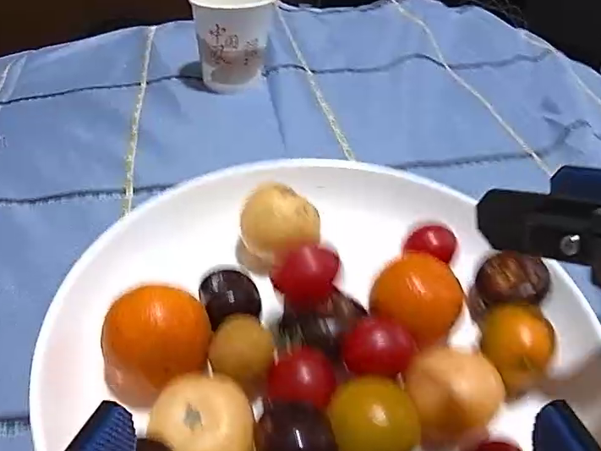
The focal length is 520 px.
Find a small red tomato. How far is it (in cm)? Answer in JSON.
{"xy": [374, 344], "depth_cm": 20.3}
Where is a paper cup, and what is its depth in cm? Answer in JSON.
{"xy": [234, 16], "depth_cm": 36.9}
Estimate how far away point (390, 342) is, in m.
0.205
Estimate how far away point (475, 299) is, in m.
0.261
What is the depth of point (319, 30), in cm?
53.3
